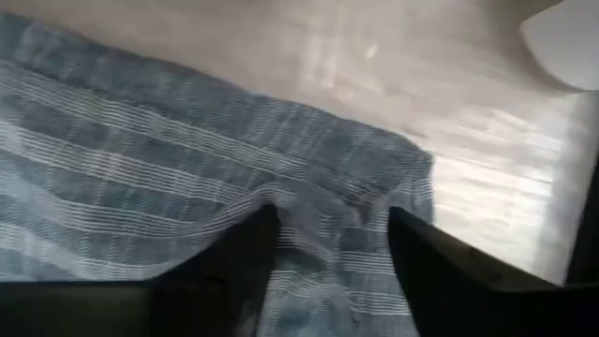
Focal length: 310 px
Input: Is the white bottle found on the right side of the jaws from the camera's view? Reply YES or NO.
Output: YES.
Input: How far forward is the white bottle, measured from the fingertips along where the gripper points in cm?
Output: 2.3 cm.
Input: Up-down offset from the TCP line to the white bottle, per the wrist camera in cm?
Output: Up 6.4 cm.
